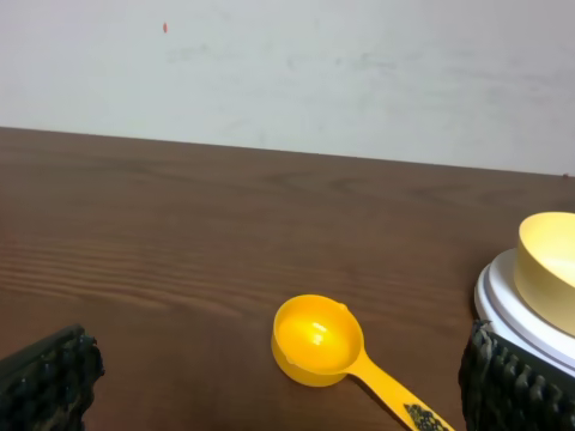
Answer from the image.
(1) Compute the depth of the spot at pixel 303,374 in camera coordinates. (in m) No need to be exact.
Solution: 0.26
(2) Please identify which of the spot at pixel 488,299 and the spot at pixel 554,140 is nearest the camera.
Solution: spot at pixel 488,299
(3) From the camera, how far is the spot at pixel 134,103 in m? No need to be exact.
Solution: 0.58
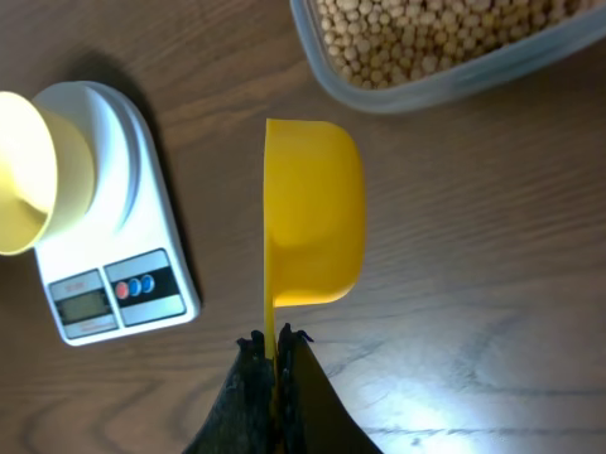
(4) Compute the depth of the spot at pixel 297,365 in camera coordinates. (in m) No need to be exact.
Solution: 0.08
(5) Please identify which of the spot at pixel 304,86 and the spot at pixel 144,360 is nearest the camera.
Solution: spot at pixel 304,86
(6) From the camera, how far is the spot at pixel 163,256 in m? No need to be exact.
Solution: 0.31
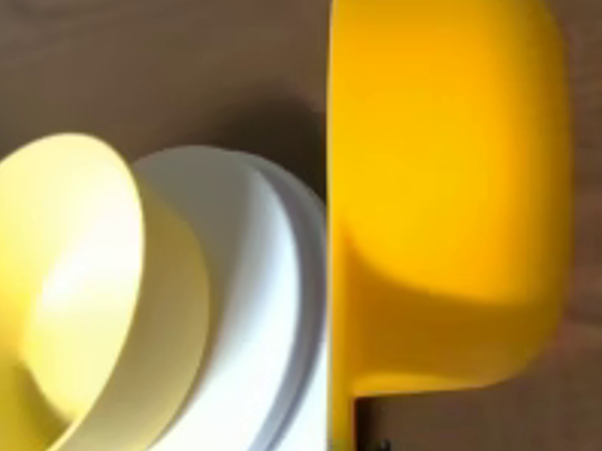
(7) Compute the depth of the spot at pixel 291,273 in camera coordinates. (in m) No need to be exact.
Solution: 0.32
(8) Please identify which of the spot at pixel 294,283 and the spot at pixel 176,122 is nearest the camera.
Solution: spot at pixel 294,283
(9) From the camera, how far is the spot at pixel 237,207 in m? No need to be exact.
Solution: 0.34
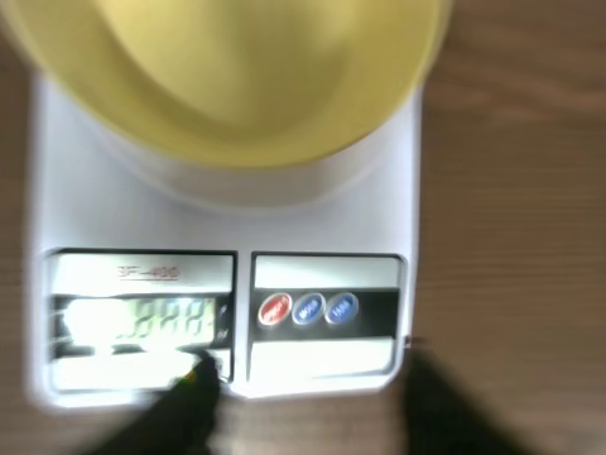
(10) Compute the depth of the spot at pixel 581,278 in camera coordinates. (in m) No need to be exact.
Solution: 0.23
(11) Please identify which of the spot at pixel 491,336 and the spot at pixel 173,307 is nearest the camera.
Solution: spot at pixel 173,307
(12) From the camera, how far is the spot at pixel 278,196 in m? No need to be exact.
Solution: 0.16
